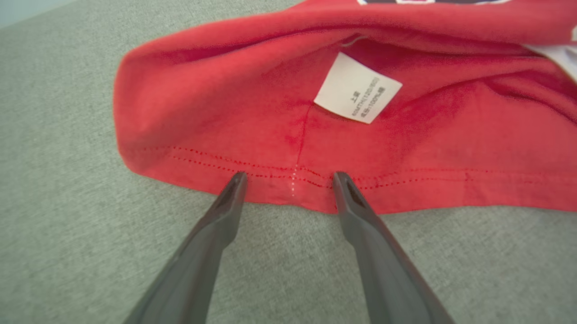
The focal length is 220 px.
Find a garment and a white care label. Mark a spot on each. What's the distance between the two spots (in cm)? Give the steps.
Garment: pixel (467, 144), depth ~ 9.6 cm
White care label: pixel (357, 91), depth ~ 9.6 cm
Gap across the image ~ 5.4 cm
Depth gap = 9.6 - 9.6 = 0.0 cm
Distance = sqrt(gap across the image**2 + depth gap**2) = sqrt(5.4**2 + 0.0**2) = 5.4 cm
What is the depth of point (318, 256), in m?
0.091
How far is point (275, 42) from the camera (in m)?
0.075
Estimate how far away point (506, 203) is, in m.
0.098
